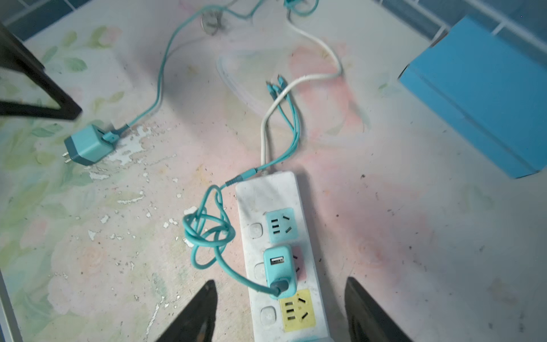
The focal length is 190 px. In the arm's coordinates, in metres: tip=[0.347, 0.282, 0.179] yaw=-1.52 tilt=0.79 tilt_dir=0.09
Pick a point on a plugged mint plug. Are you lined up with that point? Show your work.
Plugged mint plug: at (280, 270)
Going straight down, the gripper lands at: (281, 269)
Offset right in the picture ~ 0.000 m
Offset up in the picture ~ -0.001 m
Picture right, in the arm's axes = (cos(yaw), sin(yaw)) = (cos(-1.52), sin(-1.52)) = (0.051, -0.999)
Picture up, in the arm's axes = (-sin(yaw), cos(yaw)) = (0.999, 0.051)
Move = offset right * picture right + offset up * picture up = 0.000 * (0.051, -0.999) + (-0.001) * (0.999, 0.051) = (-0.001, 0.000) m
Target = tip + move = (0.347, 0.282) + (-0.001, 0.000) = (0.346, 0.282) m
Distance to move = sqrt((-0.001)**2 + 0.000**2) = 0.001 m
Lined up (within 0.02 m)? 0.001 < 0.02, so yes
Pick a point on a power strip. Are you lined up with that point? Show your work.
Power strip: at (257, 195)
Going straight down, the gripper lands at: (281, 269)
Offset right in the picture ~ -0.030 m
Offset up in the picture ~ 0.074 m
Picture right, in the arm's axes = (cos(yaw), sin(yaw)) = (cos(-1.52), sin(-1.52)) = (0.051, -0.999)
Picture up, in the arm's axes = (-sin(yaw), cos(yaw)) = (0.999, 0.051)
Move = offset right * picture right + offset up * picture up = -0.030 * (0.051, -0.999) + 0.074 * (0.999, 0.051) = (0.072, 0.034) m
Target = tip + move = (0.347, 0.282) + (0.072, 0.034) = (0.419, 0.316) m
Distance to move = sqrt(0.072**2 + 0.034**2) = 0.080 m
Lined up (within 0.02 m)? 0.080 >= 0.02, so no
